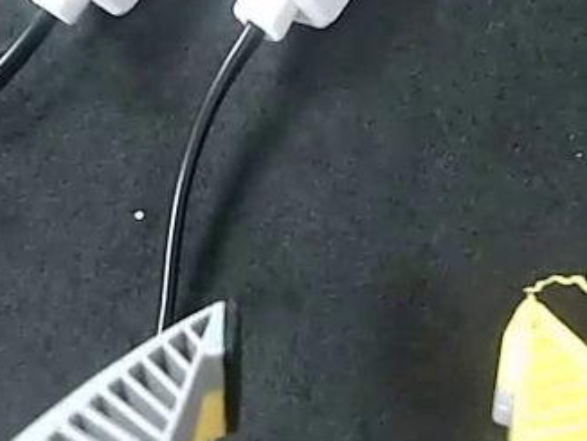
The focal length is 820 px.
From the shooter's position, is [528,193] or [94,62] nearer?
[528,193]

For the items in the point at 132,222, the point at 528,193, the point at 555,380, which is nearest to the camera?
the point at 555,380

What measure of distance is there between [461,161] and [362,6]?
0.039 m

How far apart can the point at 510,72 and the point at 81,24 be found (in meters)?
0.097

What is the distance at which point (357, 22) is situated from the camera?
167mm

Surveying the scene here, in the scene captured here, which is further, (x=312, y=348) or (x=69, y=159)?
(x=69, y=159)

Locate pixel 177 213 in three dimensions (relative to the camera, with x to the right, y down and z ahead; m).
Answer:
(-0.023, -0.001, 0.159)

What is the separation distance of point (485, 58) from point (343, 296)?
0.054 m

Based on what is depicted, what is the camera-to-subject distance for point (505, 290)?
0.149m

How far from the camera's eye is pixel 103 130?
0.588ft

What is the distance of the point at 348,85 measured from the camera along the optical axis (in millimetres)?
165

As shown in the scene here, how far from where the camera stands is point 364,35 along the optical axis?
166 millimetres

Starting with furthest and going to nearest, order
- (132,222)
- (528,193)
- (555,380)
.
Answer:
(132,222) → (528,193) → (555,380)

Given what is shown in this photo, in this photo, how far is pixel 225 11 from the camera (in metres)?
0.177

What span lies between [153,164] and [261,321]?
0.042 meters

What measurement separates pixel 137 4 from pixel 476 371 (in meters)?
0.108

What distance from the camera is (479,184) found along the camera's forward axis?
0.154m

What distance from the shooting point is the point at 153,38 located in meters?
0.181

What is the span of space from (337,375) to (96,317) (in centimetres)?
5.3

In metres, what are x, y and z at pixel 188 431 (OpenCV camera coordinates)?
(-0.013, 0.027, 0.105)

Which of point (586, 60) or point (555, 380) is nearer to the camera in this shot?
point (555, 380)

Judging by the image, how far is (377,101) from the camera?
6.41 inches

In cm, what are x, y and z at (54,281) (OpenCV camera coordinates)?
(-5.1, 1.3, 17.5)
